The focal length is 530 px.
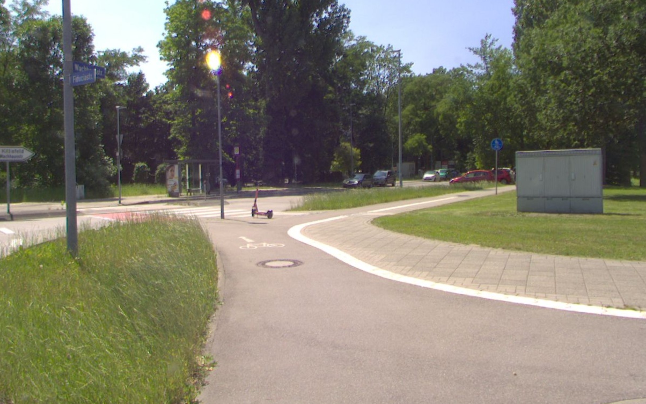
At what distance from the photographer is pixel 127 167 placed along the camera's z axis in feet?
166

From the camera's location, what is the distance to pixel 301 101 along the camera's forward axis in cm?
5760

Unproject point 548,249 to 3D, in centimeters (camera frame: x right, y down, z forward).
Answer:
(356, 73, 908)

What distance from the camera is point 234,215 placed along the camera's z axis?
19.4 metres

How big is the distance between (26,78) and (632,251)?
34211 mm

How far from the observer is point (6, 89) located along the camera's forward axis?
34.6 m

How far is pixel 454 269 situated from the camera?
25.6ft

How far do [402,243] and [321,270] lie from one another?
2.86m

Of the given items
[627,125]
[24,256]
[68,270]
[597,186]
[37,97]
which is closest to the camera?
[68,270]

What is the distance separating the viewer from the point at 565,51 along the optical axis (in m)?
24.8

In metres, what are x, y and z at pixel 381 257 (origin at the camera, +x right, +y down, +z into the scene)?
(0.91, 0.87, 8.81)

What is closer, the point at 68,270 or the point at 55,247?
the point at 68,270

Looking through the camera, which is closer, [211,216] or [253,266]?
[253,266]

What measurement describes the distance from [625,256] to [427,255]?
2.72 metres

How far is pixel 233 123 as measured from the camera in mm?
46108

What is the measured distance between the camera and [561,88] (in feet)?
77.2

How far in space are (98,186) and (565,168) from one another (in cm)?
2755

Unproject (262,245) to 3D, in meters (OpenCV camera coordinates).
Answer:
(-1.24, 0.84, 10.56)

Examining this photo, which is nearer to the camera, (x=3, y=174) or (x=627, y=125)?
(x=627, y=125)

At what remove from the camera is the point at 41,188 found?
99.7 feet

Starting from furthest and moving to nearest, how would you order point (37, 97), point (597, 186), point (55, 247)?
point (37, 97) > point (597, 186) > point (55, 247)

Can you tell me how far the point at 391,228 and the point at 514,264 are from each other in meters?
5.02

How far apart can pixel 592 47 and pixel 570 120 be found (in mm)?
3686
